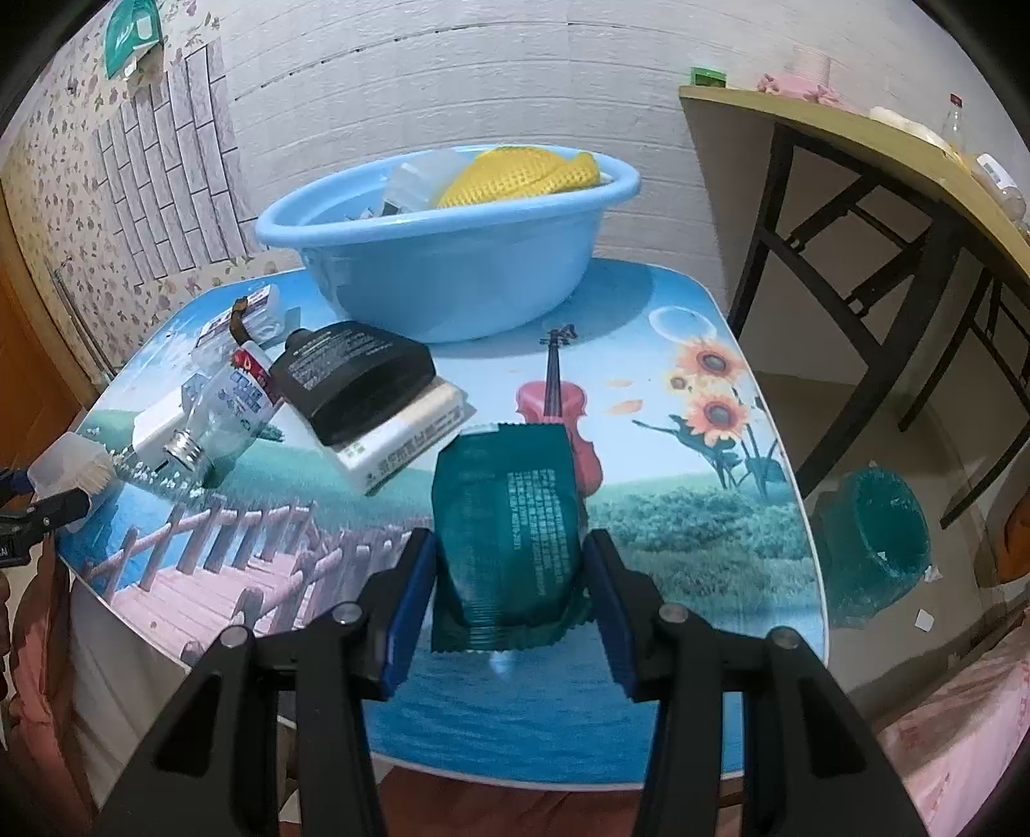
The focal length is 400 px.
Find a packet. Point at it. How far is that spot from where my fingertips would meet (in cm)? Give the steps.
Where the fingertips would meet: at (513, 543), depth ≈ 12.9 cm
Packet: at (506, 504), depth ≈ 12.3 cm
Ahead = object depth − fingertip depth = 12.3 − 12.9 = -0.6 cm
Right of the fingertips ≈ -0.2 cm
Down from the fingertips ≈ -1.4 cm
Total distance = √(ahead² + right² + down²) = √((-0.6)² + (-0.2)² + (-1.4)²) = 1.5 cm
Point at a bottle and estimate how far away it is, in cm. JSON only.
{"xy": [237, 402], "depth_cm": 17.7}
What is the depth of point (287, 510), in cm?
15.9
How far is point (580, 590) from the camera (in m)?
0.113
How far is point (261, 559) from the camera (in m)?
0.142
